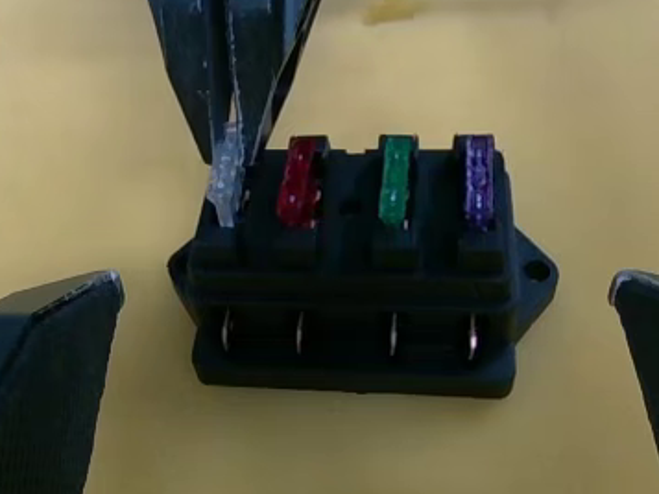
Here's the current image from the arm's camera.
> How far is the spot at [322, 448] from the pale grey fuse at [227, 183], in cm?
approx. 5.3 centimeters
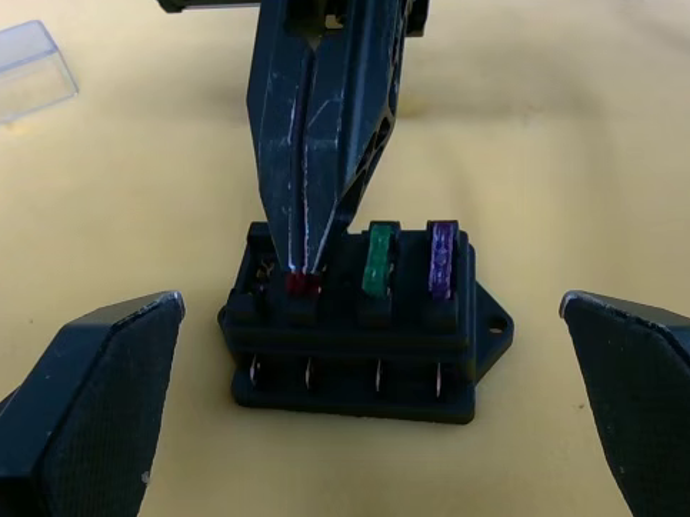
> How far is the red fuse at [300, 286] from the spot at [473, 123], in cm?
approx. 11.7 centimeters
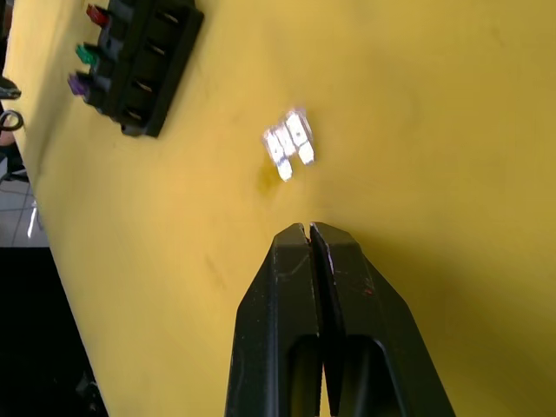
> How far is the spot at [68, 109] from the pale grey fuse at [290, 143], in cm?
approx. 25.7 centimeters
